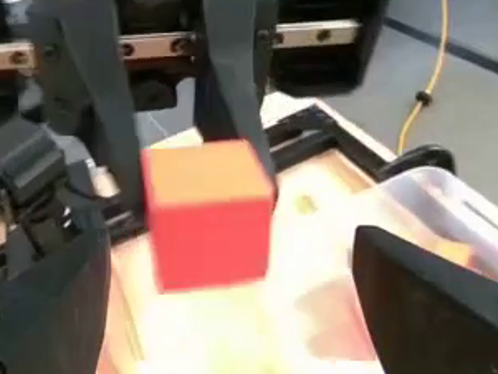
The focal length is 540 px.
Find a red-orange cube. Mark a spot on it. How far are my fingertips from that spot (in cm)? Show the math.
Where the fingertips would meet: pixel (238, 248), depth ≈ 10.9 cm
Red-orange cube: pixel (207, 187), depth ≈ 13.6 cm
Forward = object depth − fingertip depth = 13.6 − 10.9 = 2.7 cm
Right of the fingertips ≈ -0.5 cm
Down from the fingertips ≈ -1.1 cm
Straight-line distance = √(forward² + right² + down²) = √(2.7² + (-0.5)² + (-1.1)²) = 3.0 cm
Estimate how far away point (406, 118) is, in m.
2.26
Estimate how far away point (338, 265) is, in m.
0.54
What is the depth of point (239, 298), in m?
0.53
